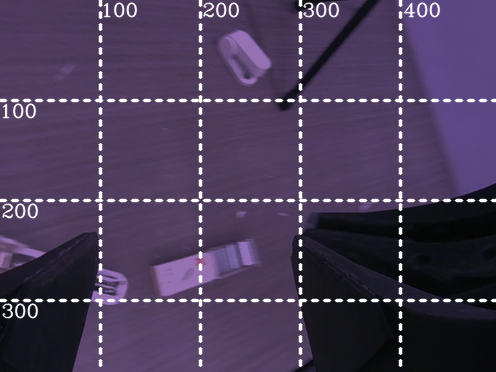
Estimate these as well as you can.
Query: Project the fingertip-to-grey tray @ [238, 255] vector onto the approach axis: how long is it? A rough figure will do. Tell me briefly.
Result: Around 5 in to go.
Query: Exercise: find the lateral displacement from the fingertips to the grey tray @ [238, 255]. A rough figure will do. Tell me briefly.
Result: Roughly 2 in right.
